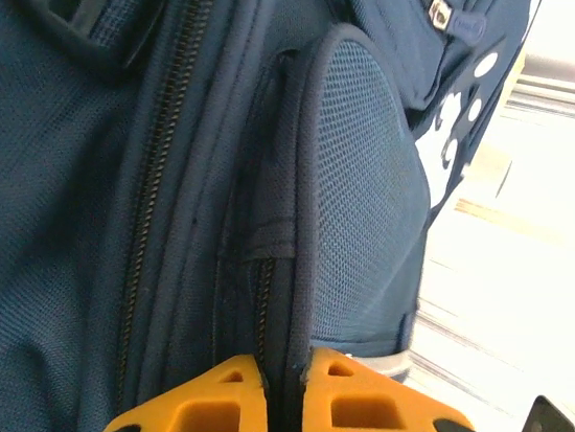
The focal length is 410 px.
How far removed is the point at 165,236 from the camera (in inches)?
3.41

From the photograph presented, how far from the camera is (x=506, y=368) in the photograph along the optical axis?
26.78 inches

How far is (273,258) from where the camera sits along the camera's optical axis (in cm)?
8.0

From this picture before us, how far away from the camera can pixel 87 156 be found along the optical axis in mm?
89

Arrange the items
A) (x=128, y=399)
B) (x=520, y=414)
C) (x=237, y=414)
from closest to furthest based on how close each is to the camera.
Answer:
1. (x=237, y=414)
2. (x=128, y=399)
3. (x=520, y=414)

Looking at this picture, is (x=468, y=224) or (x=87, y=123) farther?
(x=468, y=224)

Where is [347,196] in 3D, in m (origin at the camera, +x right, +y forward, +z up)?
(0.015, 0.105, 0.005)

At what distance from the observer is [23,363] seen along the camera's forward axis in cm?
9.1

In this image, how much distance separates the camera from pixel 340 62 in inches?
3.44

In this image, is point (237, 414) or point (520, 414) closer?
point (237, 414)

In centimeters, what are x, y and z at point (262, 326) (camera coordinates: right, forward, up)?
(-0.5, 8.1, -2.2)

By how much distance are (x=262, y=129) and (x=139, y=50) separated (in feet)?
0.100

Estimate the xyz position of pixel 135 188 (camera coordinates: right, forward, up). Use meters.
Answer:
(-0.033, 0.087, 0.006)

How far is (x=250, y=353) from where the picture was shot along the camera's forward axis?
87 millimetres

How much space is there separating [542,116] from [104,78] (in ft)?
2.868

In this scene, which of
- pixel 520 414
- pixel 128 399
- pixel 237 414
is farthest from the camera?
pixel 520 414

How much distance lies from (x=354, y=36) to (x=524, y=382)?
2.465 ft

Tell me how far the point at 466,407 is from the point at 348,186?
2.399 ft

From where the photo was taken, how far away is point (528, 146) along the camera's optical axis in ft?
2.530

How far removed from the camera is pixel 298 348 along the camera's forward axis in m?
0.078

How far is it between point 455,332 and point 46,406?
0.745 meters

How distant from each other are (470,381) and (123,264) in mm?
751
